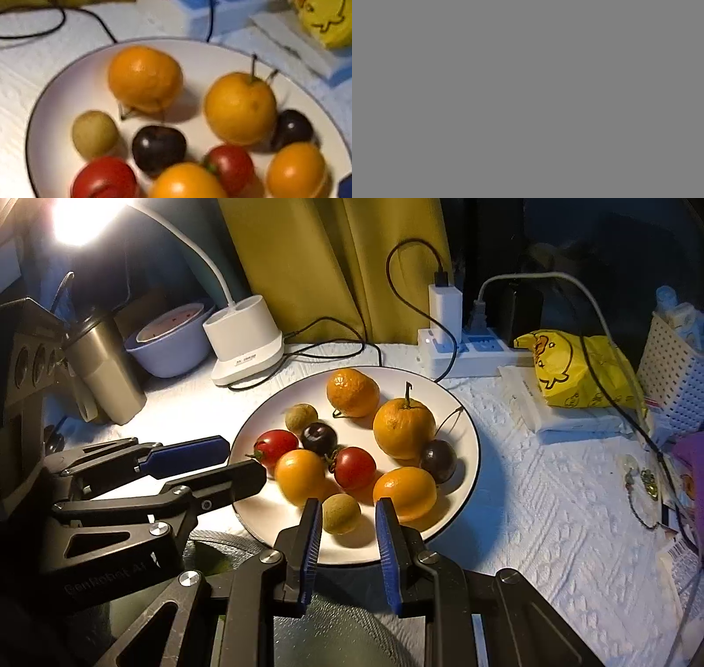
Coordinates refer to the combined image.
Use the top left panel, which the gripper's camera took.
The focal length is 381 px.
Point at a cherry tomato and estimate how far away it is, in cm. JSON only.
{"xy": [103, 186], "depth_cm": 16.2}
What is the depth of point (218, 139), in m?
0.226
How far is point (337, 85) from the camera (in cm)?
30.0
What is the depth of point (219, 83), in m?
0.211
